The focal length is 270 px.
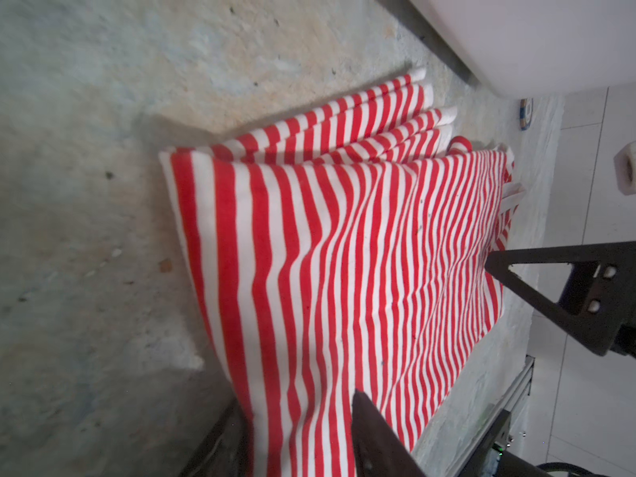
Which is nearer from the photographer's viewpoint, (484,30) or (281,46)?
(281,46)

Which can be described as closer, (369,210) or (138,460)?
(138,460)

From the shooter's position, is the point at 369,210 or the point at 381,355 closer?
the point at 369,210

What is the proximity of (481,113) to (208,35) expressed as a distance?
21.7 centimetres

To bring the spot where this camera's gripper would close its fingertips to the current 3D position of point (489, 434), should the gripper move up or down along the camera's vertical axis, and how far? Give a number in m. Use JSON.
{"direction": "down", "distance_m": 0.173}

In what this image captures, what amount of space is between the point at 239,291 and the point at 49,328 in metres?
0.043

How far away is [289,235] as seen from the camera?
8.5cm

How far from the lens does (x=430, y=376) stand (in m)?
0.191

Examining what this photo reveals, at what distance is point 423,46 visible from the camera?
0.151m

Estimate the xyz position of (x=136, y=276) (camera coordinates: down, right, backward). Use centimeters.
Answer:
(0.9, -4.7, -6.6)

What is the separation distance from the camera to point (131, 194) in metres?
0.064

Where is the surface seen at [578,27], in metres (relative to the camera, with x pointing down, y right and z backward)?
(-0.080, 0.105, -0.120)

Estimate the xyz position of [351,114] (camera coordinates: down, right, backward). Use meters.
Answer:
(-0.046, 0.013, -0.110)

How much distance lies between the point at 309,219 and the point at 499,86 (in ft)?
0.538

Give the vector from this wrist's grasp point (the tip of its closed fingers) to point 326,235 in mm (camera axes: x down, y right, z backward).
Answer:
(-56, 9, -5)

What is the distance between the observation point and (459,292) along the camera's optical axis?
212mm

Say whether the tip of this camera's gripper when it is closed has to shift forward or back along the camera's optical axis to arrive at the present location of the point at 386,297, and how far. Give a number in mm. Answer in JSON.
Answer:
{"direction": "forward", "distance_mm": 46}

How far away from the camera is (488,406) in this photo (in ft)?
1.147

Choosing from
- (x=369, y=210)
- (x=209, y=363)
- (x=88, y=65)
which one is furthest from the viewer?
(x=369, y=210)

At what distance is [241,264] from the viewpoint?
76 millimetres

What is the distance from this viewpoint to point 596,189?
19.46 inches

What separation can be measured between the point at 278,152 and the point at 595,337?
230 mm

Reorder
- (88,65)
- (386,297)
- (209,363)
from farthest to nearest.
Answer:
(386,297)
(209,363)
(88,65)

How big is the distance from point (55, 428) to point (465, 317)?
0.832 feet

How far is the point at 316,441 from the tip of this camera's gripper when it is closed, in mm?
24

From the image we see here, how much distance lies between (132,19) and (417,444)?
26.9 centimetres

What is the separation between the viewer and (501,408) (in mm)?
390
